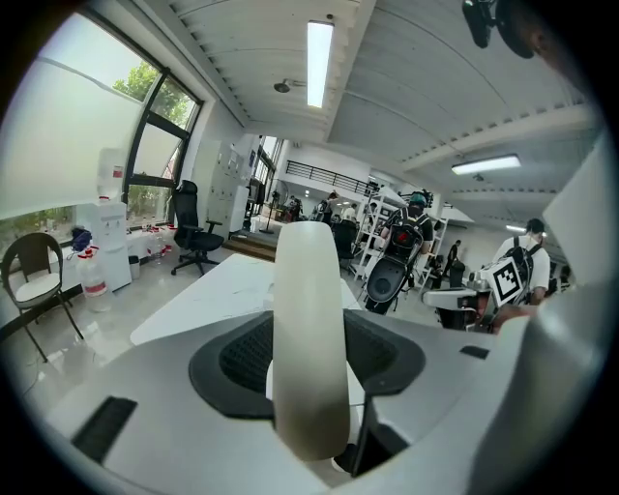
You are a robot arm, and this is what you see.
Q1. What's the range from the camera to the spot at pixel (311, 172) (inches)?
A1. 188.5

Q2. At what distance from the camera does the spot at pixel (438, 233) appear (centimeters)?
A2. 301.4

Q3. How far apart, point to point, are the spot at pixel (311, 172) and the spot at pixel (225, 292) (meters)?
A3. 5.092

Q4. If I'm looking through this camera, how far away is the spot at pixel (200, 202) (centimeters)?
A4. 191.4

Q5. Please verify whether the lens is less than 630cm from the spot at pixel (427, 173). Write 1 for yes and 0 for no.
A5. 1

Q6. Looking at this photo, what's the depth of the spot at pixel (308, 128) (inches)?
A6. 104.7

